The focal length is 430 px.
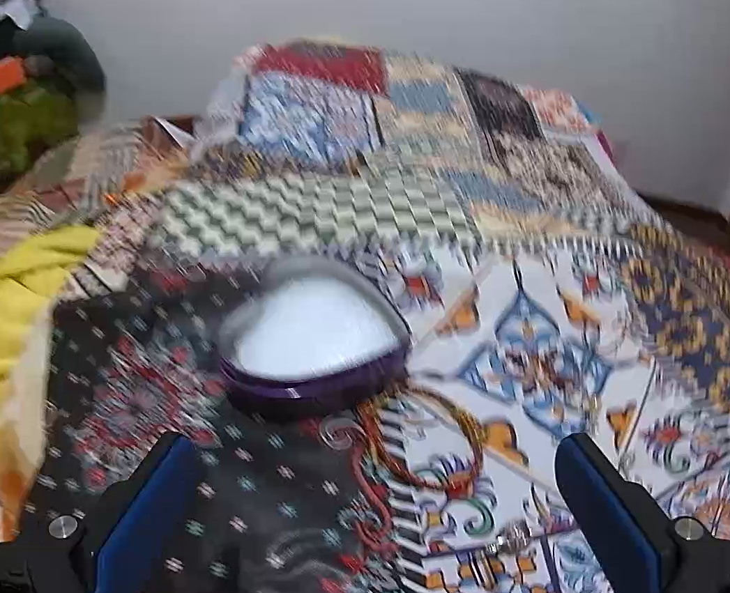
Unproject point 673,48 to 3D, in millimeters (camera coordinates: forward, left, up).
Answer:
(1199, -1259, 1049)

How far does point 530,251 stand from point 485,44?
1.37 meters

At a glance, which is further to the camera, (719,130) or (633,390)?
(719,130)

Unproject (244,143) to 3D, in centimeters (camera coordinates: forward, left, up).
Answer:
(52.9, 16.0, 20.4)

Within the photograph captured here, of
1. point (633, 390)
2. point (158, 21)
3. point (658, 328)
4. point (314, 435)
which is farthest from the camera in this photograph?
point (158, 21)

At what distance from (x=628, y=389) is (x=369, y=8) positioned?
4.745 feet

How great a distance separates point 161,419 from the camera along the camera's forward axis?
0.20 metres

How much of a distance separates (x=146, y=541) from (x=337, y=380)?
13.6cm

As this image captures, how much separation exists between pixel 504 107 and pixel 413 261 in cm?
58.7

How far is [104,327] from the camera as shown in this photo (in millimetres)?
249

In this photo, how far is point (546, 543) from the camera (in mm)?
163

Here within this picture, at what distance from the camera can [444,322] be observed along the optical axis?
0.27 m

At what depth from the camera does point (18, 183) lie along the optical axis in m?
0.80

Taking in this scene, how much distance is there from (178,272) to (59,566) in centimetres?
24.4

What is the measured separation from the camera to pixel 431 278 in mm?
282

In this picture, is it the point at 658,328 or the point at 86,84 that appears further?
the point at 86,84

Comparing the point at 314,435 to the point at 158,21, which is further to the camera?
the point at 158,21

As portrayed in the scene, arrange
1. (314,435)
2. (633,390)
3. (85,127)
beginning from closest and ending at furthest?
(314,435) → (633,390) → (85,127)

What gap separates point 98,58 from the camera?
48.00 inches

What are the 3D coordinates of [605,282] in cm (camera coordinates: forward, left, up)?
(29.6, -18.6, 1.3)

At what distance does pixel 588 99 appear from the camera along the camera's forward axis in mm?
1422

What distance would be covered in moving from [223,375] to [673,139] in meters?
2.11

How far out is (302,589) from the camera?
5.51 inches
